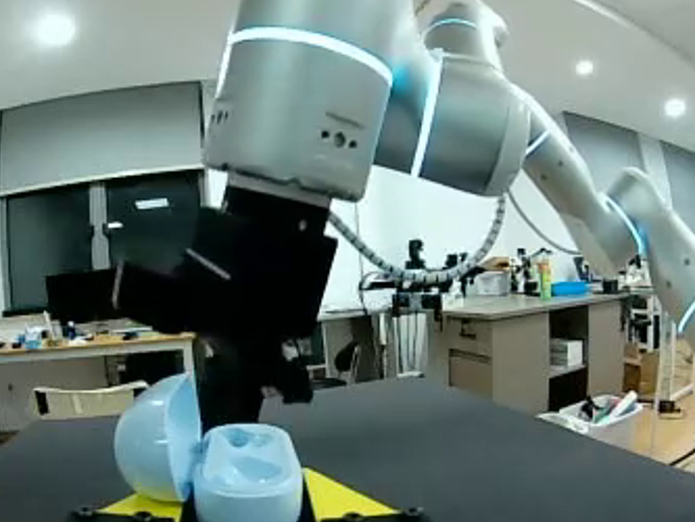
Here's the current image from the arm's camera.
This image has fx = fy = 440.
Q: Distance from camera to the surface at (42,205): does it exceed 2 metres? (yes/no)
A: Yes
Q: what is distance of the surface at (470,295) to the camera
A: Approximately 2.78 metres.
Q: Quick one: the surface at (111,80) nearer the lens than the surface at (224,109)? (yes/no)
A: No
Q: From where this photo was taken, how far away is the surface at (522,195)?
A: I'd estimate 3.60 metres.
Q: What's the distance to the surface at (583,416) from the camera position?
A: About 1.72 metres.
Q: What's the range from the camera to the surface at (328,59)?
A: I'd say 0.20 metres.
Q: Between the surface at (111,80) and the surface at (224,109), how far is it?
A: Looks like 3.07 metres.
Q: what's the real distance the surface at (328,59) to the surface at (522,195)
A: Best guess: 3.76 metres.
